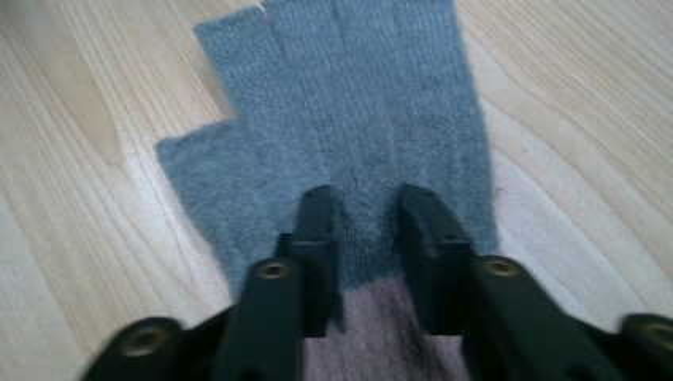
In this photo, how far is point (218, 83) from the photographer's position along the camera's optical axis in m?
0.123

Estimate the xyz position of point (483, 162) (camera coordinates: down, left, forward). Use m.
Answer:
(-0.008, -0.044, 0.104)

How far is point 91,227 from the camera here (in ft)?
0.384

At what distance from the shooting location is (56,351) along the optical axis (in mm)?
108

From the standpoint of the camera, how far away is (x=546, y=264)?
0.366 feet

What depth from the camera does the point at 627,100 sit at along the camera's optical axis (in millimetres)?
124

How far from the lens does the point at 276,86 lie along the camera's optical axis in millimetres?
106

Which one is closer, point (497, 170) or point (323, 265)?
point (323, 265)

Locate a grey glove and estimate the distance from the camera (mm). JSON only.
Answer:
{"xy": [349, 103], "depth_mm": 102}

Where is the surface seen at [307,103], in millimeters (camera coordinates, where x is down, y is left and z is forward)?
(-26, 9, 103)

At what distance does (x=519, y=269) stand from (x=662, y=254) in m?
0.083

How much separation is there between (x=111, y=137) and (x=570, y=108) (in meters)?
0.167

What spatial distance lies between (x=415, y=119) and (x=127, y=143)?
0.101 metres

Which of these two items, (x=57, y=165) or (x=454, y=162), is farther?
(x=57, y=165)

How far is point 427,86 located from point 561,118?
0.056 meters

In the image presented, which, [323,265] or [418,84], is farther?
[418,84]

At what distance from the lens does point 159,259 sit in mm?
114

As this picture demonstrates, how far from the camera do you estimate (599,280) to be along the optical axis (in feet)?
0.361
